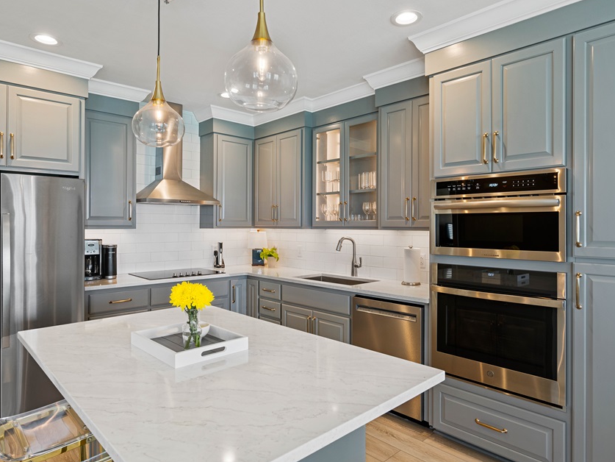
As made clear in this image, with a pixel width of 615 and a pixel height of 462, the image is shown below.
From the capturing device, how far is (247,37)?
2697 millimetres

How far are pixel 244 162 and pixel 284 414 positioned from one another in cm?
368

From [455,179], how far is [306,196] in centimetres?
178

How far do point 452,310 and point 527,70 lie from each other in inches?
56.4

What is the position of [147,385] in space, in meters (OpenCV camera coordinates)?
(-0.52, 0.50, 1.45)

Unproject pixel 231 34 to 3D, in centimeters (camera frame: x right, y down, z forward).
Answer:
(-47, -121, 267)

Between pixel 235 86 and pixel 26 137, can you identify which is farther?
pixel 26 137

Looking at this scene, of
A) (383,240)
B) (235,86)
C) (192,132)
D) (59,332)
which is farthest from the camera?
(192,132)

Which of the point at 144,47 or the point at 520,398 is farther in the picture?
the point at 144,47

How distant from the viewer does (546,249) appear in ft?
7.38

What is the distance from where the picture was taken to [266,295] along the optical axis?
4077 millimetres

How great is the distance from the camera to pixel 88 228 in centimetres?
373

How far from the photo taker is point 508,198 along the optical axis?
2.36 metres

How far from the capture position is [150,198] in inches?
152

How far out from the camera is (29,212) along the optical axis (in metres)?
2.94

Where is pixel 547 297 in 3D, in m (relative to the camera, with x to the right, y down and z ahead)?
(1.25, 0.34, 2.27)

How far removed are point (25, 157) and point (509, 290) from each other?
3273 millimetres

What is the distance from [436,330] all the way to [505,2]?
1928mm

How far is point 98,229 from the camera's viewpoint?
4001mm

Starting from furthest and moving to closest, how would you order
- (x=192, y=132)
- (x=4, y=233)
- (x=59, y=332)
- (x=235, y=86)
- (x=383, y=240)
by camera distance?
1. (x=192, y=132)
2. (x=383, y=240)
3. (x=4, y=233)
4. (x=59, y=332)
5. (x=235, y=86)

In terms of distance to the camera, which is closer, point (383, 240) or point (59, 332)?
point (59, 332)

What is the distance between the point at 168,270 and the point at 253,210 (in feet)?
3.47

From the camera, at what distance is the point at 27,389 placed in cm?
297
